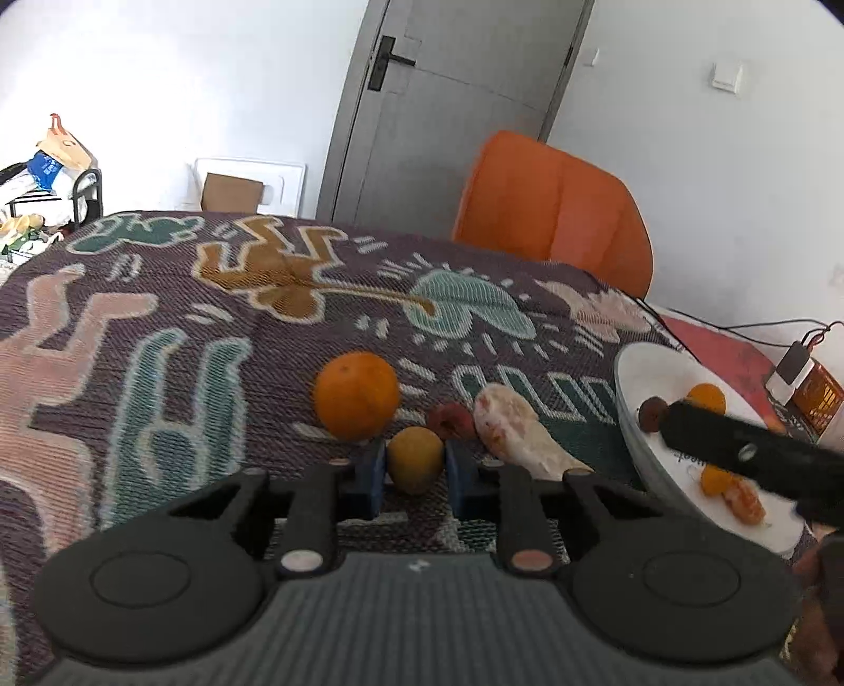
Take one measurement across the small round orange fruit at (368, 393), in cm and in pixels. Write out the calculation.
Real size ~ 4.0 cm
Opposite edges: (314, 402), (399, 389)
Size in the image = sqrt((399 - 314)**2 + (402 - 389)**2) = 86 px
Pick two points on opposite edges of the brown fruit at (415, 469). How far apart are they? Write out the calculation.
Real size ~ 2.5 cm
Opposite edges: (415, 426), (415, 494)
Size in the image = 494 - 426 = 68 px
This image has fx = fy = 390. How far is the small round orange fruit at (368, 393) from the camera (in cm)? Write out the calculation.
Depth = focal length * real size / size in the image = 390 * 4.0 / 86 = 18.1 cm
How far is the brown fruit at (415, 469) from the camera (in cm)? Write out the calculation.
Depth = focal length * real size / size in the image = 390 * 2.5 / 68 = 14.3 cm
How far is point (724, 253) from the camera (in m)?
0.754
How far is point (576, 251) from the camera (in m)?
0.749
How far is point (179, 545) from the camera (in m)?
0.056
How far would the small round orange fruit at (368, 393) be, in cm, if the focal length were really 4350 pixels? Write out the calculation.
Depth = focal length * real size / size in the image = 4350 * 4.0 / 86 = 202.3 cm
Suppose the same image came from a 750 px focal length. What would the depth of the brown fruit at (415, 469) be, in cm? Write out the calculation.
Depth = focal length * real size / size in the image = 750 * 2.5 / 68 = 27.6 cm
